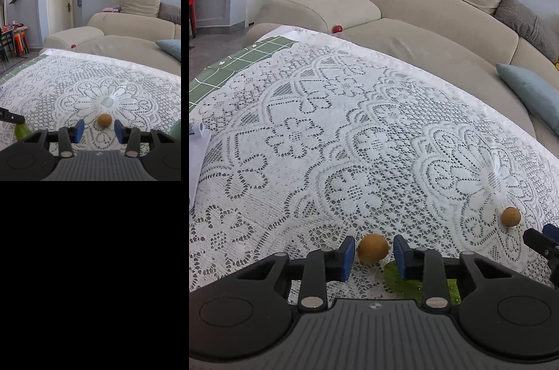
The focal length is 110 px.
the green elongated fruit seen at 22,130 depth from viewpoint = 18.0cm
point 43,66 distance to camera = 47.7cm
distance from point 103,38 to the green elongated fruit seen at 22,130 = 84.7cm
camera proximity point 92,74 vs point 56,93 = point 56,93
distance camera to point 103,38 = 83.0cm
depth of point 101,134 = 20.2cm
